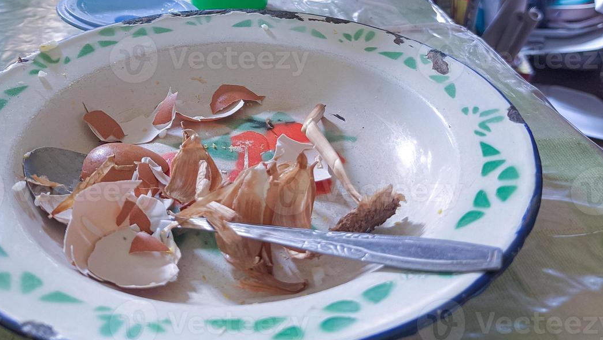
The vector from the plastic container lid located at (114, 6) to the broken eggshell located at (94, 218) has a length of 23.4 cm.
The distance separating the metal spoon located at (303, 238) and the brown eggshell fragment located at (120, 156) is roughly 9.7 cm.
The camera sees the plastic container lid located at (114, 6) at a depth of 45.4 cm.
